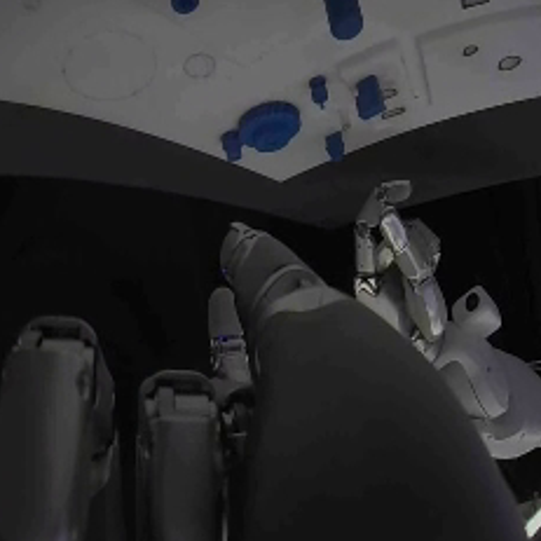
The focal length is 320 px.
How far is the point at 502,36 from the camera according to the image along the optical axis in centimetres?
18.7

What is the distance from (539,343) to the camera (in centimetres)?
99.4

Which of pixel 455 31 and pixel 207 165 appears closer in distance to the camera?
pixel 455 31

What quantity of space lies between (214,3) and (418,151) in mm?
376

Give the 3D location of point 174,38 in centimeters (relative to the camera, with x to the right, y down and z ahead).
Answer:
(-6.3, -12.3, 18.5)

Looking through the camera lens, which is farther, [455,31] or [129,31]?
[455,31]

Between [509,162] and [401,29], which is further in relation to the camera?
[509,162]

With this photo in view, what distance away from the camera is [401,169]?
503mm

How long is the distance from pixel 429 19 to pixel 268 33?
0.120 metres

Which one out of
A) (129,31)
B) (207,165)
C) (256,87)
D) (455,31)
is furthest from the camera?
(207,165)

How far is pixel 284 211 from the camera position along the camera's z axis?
650mm

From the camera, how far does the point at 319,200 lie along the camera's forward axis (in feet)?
2.016

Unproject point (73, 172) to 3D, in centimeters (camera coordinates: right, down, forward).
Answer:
(-20.4, -9.0, 29.4)

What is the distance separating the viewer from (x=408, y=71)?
9.65 inches

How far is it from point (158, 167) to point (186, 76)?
14.1 cm

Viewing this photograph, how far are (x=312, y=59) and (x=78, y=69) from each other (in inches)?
6.62

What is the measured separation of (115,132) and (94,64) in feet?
0.275

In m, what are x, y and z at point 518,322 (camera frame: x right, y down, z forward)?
(1.009, 0.126, 1.024)

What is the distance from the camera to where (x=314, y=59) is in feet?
0.763

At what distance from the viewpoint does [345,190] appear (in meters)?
0.583

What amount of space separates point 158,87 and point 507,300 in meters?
1.330

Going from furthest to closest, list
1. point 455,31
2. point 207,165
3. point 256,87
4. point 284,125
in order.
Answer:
point 207,165 → point 284,125 → point 256,87 → point 455,31

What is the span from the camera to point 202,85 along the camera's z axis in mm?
237
